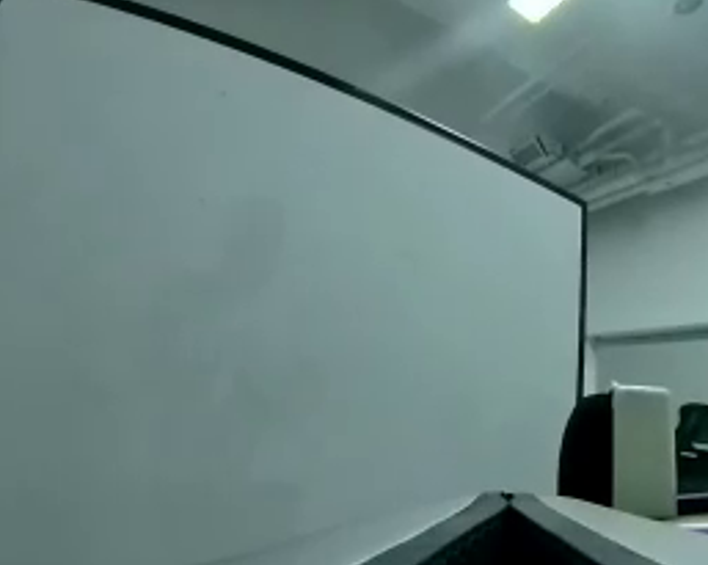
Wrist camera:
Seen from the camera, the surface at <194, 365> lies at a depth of 55.3 centimetres.
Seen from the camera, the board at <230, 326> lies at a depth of 57.8 centimetres.
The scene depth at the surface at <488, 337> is 72.6 centimetres.
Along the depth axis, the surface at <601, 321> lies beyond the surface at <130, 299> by 227.9 centimetres.
